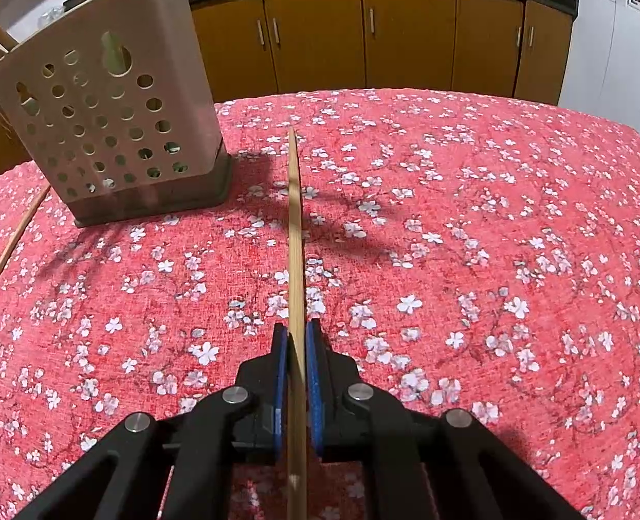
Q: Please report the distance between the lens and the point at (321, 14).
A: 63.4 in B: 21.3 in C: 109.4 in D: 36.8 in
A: D
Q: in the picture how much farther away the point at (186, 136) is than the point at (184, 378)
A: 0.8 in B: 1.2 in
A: B
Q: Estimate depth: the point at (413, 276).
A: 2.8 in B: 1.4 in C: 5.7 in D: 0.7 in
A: C
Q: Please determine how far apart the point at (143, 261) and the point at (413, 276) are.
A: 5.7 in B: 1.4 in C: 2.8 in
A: A
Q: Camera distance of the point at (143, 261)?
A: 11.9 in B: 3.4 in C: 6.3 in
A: C
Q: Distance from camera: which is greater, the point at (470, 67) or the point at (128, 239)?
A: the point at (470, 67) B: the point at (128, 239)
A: A
